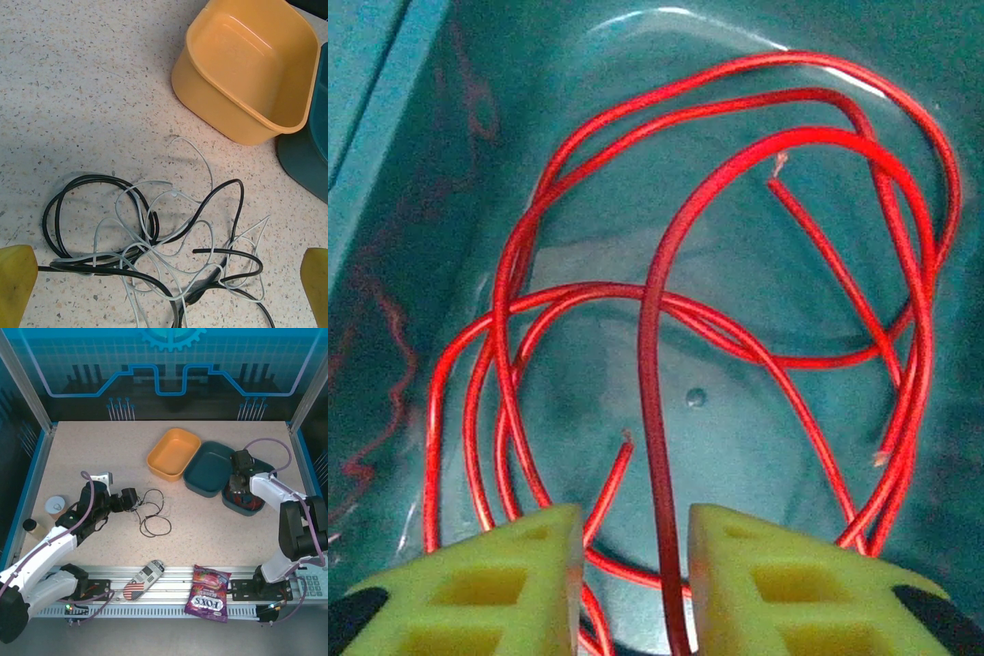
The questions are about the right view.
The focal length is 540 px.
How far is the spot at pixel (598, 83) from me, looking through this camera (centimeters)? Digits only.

15.2

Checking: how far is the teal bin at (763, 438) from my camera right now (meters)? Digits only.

0.156

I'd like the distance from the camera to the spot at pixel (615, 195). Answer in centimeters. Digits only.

15.2

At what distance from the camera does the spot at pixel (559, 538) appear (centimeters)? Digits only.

7.6

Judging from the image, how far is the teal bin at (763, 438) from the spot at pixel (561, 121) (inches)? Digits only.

4.2

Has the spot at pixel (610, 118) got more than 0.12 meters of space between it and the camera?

yes

